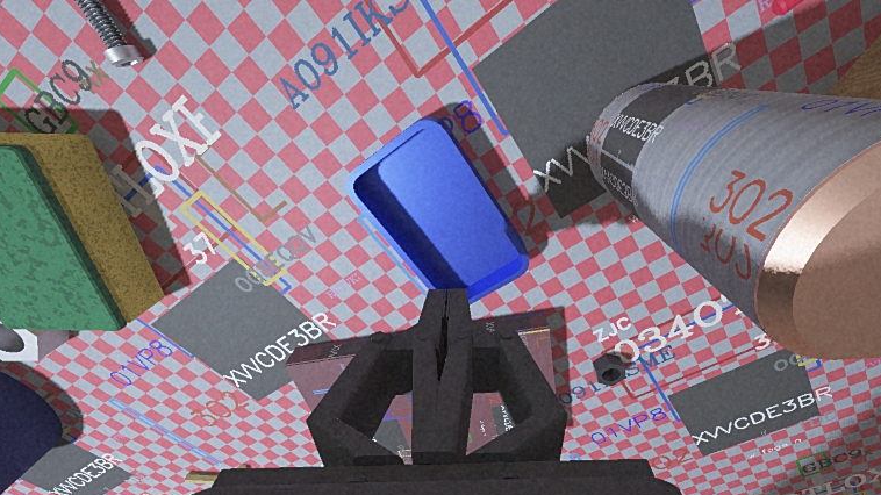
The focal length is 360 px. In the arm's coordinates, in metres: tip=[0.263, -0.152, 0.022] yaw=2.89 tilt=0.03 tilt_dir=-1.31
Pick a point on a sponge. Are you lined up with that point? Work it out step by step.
Sponge: pixel (56, 237)
Where the gripper would land: (454, 247)
Error right in the image ≈ -0.187 m
Error up in the image ≈ 0.024 m
Image right, in the arm's axes = (cos(yaw), sin(yaw)) = (cos(2.89), sin(2.89)) = (-0.969, 0.249)
Image up, in the arm's axes = (-sin(yaw), cos(yaw)) = (-0.249, -0.969)
Move = error right · image right + error up · image up = -0.187 · (-0.969, 0.249) + 0.024 · (-0.249, -0.969) = (0.175, -0.070) m
Goal = tip + move = (0.263, -0.152) + (0.175, -0.070) = (0.438, -0.222) m
Distance to move = √(0.175² + (-0.070)²) = 0.188 m
Lined up (within 0.02 m)? 0.188 ≥ 0.02, so no
